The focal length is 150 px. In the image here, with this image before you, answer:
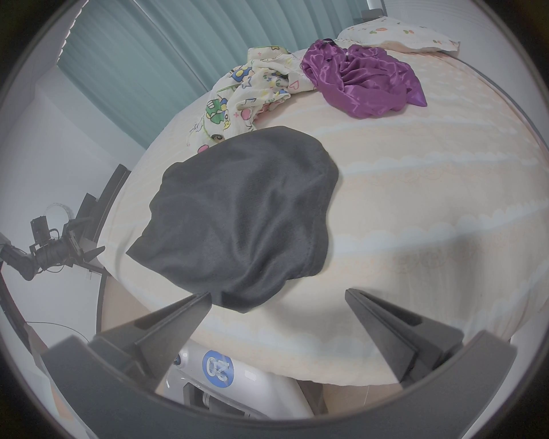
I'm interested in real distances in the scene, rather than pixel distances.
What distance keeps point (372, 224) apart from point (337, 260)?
4.1cm

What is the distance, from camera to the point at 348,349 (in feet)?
0.25

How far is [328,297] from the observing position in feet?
0.32

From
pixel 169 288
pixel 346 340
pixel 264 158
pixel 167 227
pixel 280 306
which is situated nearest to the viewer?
pixel 346 340

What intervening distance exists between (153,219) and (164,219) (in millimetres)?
55

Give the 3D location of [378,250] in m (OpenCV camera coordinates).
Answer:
(0.078, 0.023, 0.096)

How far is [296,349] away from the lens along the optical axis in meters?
0.09

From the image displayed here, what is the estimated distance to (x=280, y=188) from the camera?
12.2cm

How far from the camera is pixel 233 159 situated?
163mm

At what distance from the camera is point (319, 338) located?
8.7cm

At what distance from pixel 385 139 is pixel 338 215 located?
4.47 inches

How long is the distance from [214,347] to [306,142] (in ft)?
0.72

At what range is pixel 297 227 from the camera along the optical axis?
0.11 m

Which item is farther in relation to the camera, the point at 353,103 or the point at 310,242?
the point at 353,103

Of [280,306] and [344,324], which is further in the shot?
[280,306]

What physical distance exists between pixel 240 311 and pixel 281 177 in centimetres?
12.2

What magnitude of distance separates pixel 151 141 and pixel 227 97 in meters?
2.60

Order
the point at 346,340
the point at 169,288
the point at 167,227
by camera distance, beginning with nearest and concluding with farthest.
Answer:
1. the point at 346,340
2. the point at 169,288
3. the point at 167,227

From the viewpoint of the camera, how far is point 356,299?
0.07 metres

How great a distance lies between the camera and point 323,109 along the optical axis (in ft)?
0.64

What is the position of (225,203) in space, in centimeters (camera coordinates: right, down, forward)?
(-4.7, -1.6, 13.9)

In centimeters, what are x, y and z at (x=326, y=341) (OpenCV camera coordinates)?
(3.8, 8.6, 8.4)
